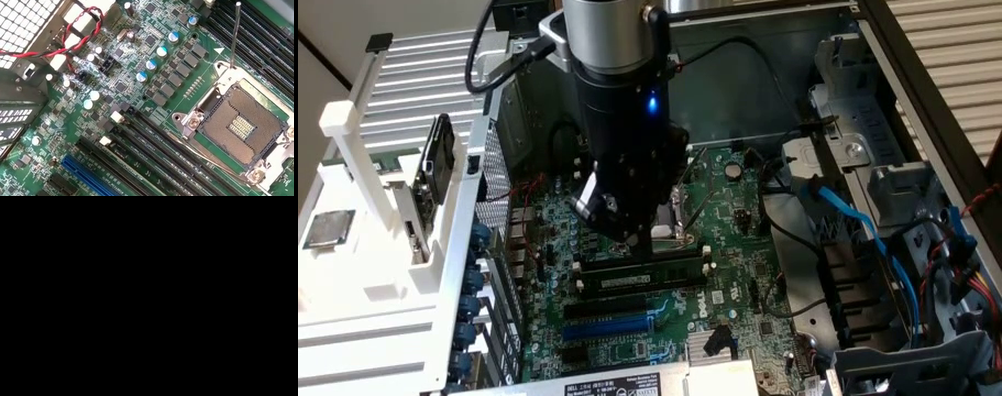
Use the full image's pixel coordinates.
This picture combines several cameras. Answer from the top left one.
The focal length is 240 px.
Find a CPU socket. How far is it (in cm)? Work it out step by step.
Position in the image: (246, 126)
Endpoints: (215, 104), (267, 149)
Span in the image = √((267 − 215)² + (149 − 104)²) = 69 px
Physical span ≈ 5.9 cm
Distance from the camera = focal length × physical span / span in the image = 240 × 5.9 / 69 = 20.5 cm
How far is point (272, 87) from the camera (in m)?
0.203
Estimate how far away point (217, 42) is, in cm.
20.1
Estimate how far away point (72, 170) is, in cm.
20.1
